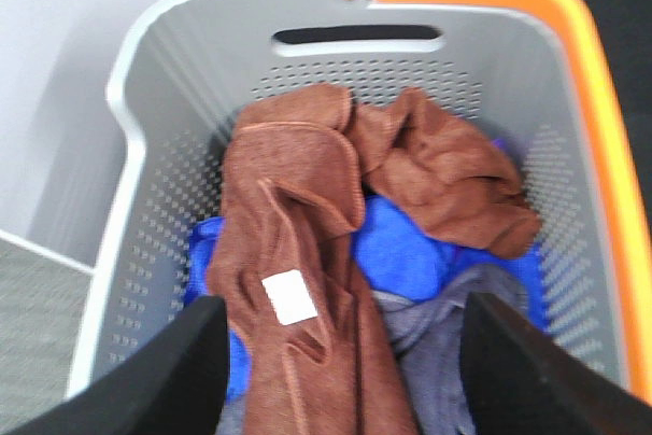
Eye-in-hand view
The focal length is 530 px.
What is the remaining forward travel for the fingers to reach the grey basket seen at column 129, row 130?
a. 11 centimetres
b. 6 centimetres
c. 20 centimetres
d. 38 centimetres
c. 20 centimetres

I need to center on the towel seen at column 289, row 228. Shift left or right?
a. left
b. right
a. left

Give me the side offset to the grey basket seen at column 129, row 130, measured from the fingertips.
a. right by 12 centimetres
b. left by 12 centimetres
b. left by 12 centimetres

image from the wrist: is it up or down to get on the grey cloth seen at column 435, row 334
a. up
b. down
b. down

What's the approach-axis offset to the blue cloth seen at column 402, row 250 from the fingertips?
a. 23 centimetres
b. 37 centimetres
a. 23 centimetres

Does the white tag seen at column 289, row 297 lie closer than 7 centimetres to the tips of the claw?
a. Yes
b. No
b. No

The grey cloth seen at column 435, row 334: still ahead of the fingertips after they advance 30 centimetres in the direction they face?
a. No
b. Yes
a. No

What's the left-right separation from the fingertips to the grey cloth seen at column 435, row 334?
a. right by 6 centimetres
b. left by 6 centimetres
a. right by 6 centimetres

